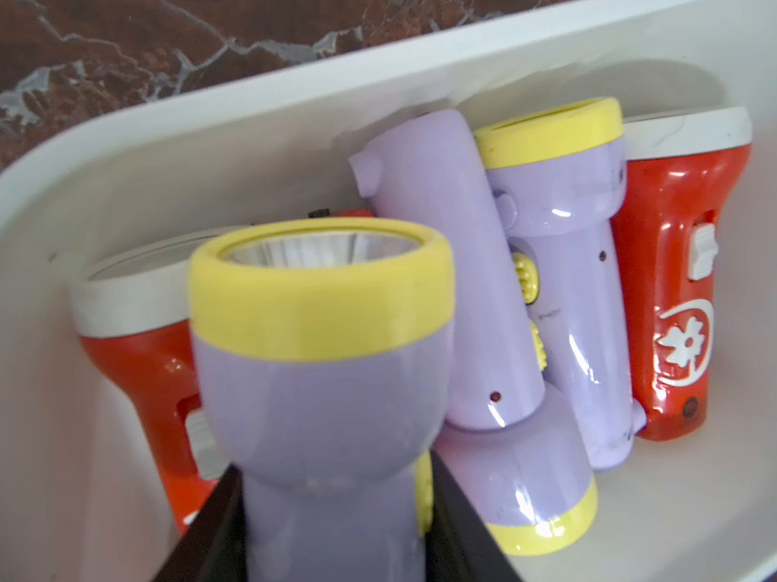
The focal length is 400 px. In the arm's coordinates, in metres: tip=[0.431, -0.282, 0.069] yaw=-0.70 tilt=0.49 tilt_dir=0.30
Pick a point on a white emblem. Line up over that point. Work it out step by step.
White emblem: at (687, 341)
Where the gripper would land: (337, 469)
Gap right in the image: about 0.135 m
Gap up in the image: about 0.013 m
Image right, in the arm's axes = (cos(yaw), sin(yaw)) = (cos(-0.70), sin(-0.70)) = (0.765, -0.644)
Image up, in the arm's axes = (-sin(yaw), cos(yaw)) = (0.644, 0.765)
Move = gap right * image right + gap up * image up = 0.135 * (0.765, -0.644) + 0.013 * (0.644, 0.765) = (0.112, -0.077) m
New position = tip + move = (0.431, -0.282) + (0.112, -0.077) = (0.543, -0.359) m
Distance to move = sqrt(0.112^2 + (-0.077)^2) = 0.136 m
Already lined up (within 0.02 m)? 0.136 >= 0.02, so no
